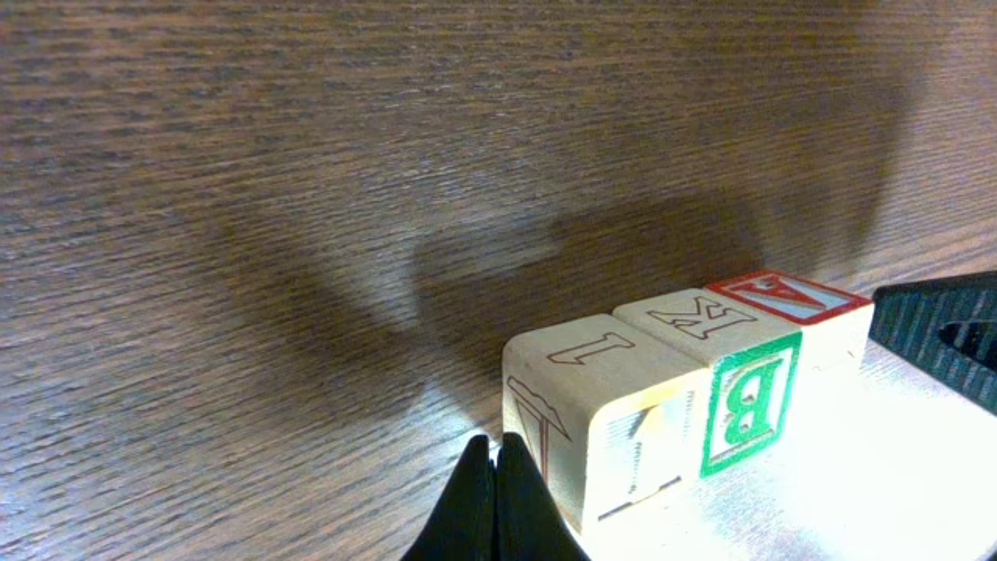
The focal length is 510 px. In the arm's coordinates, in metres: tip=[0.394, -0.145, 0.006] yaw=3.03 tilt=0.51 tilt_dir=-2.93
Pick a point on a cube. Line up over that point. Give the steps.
Cube: at (603, 390)
Where the gripper would land: (458, 415)
Error right in the image: about 0.017 m
Error up in the image: about 0.015 m
Image right, in the arm's axes = (cos(yaw), sin(yaw)) = (cos(3.03), sin(3.03)) = (-0.994, 0.111)
Image up, in the arm's axes = (-sin(yaw), cos(yaw)) = (-0.111, -0.994)
Move = error right * image right + error up * image up = 0.017 * (-0.994, 0.111) + 0.015 * (-0.111, -0.994) = (-0.019, -0.013) m
Target = tip + move = (0.394, -0.145) + (-0.019, -0.013) = (0.375, -0.158) m
Distance to move = sqrt((-0.019)^2 + (-0.013)^2) = 0.023 m
Lined up before the move (within 0.02 m)? 0.023 >= 0.02, so no
